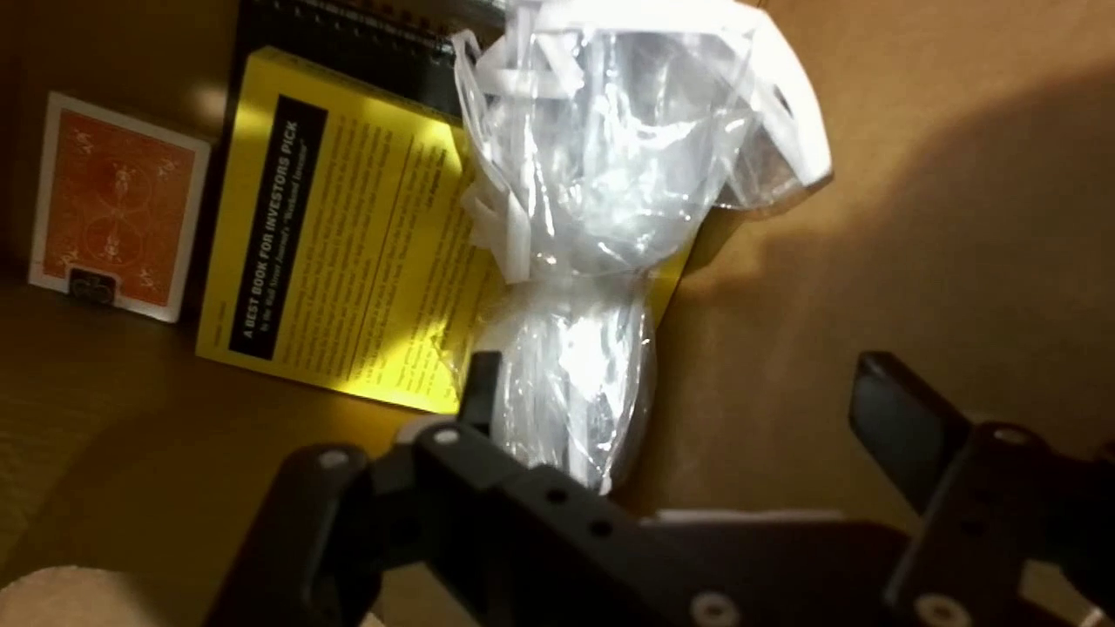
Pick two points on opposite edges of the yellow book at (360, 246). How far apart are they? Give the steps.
Actual span: about 14.4 cm
Edge pixels: (329, 388), (394, 97)
Span in pixels = sqrt((394 - 329)^2 + (388 - 97)^2) = 298 px
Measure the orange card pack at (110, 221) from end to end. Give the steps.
Actual span: about 9.0 cm
Edge pixels: (95, 301), (131, 117)
Span in pixels = sqrt((131 - 95)^2 + (301 - 117)^2) = 187 px
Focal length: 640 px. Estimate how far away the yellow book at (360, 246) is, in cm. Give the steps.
Depth = focal length * actual span / span in pixels = 640 * 14.4 / 298 = 30.9 cm
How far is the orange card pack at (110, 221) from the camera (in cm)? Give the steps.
Depth = focal length * actual span / span in pixels = 640 * 9.0 / 187 = 30.8 cm
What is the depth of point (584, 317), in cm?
26.5
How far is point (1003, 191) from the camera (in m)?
0.162
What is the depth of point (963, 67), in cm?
18.4
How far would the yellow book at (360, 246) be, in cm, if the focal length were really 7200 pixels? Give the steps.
Depth = focal length * actual span / span in pixels = 7200 * 14.4 / 298 = 347.9 cm
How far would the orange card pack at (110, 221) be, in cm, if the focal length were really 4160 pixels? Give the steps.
Depth = focal length * actual span / span in pixels = 4160 * 9.0 / 187 = 200.2 cm
